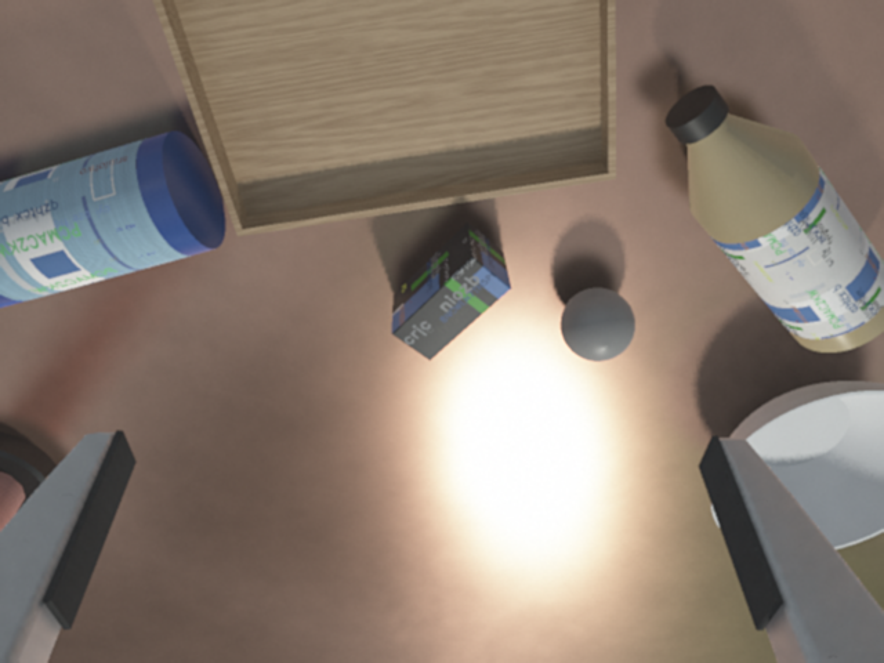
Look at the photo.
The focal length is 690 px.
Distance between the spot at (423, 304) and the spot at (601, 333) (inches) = 5
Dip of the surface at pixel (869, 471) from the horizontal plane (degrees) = 44
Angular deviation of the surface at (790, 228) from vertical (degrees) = 88
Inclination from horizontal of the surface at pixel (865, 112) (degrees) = 0
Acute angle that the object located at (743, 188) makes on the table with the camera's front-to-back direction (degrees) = 41
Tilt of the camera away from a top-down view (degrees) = 35
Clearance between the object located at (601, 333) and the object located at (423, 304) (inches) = 2
